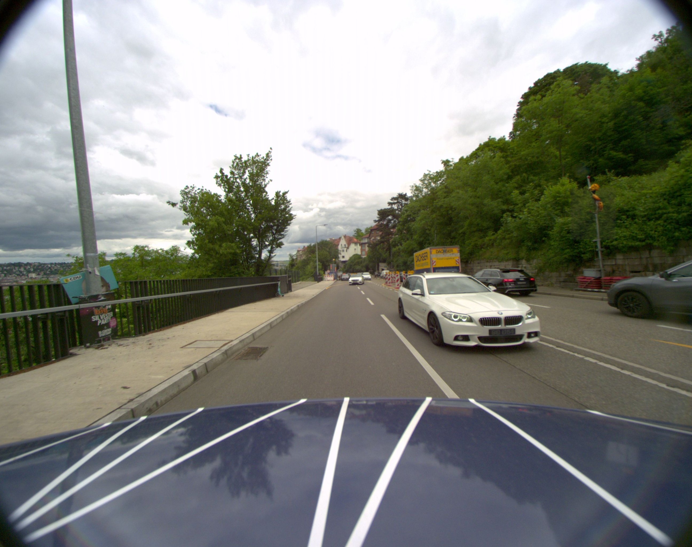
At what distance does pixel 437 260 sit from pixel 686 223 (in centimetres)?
1321

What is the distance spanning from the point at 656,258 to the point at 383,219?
185 ft

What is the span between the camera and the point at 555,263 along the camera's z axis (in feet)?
45.7

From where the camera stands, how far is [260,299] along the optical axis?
13814 millimetres

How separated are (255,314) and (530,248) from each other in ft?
58.7

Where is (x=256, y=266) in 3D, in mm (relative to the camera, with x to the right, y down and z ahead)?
(-5919, -649, 15929)

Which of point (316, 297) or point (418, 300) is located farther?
point (316, 297)

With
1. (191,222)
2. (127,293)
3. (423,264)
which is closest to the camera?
(127,293)

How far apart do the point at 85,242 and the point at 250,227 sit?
946 centimetres

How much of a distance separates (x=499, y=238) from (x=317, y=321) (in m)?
17.8

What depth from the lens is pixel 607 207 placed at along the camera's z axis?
11.1 metres

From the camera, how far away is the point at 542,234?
51.8 feet

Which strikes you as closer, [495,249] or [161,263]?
[495,249]

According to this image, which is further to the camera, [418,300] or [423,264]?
[423,264]

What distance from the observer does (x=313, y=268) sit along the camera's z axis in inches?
2218

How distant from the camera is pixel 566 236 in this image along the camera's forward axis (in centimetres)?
1249

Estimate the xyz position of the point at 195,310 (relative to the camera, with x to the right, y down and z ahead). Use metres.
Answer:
(-4.98, 1.12, 7.99)

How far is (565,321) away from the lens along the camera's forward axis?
7018mm

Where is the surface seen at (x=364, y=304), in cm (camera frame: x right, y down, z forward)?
(89, 146, 1244)

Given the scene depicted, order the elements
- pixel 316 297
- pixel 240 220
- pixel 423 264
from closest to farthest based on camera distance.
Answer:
1. pixel 240 220
2. pixel 316 297
3. pixel 423 264

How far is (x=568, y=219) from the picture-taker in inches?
496

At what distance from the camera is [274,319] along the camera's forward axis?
845cm

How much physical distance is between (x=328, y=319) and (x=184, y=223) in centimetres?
846
